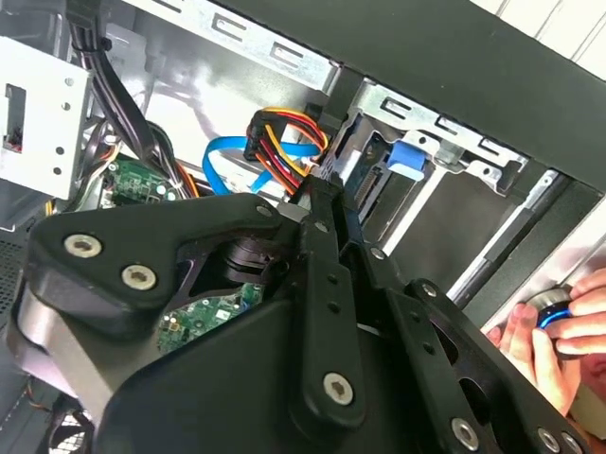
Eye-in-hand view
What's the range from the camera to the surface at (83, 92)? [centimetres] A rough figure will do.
approx. 15 centimeters

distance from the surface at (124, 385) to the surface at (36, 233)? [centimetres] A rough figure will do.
approx. 3 centimeters

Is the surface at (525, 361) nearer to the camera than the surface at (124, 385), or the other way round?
the surface at (124, 385)

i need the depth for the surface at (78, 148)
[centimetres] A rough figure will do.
approx. 16 centimeters

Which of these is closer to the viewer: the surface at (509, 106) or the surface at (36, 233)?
the surface at (36, 233)

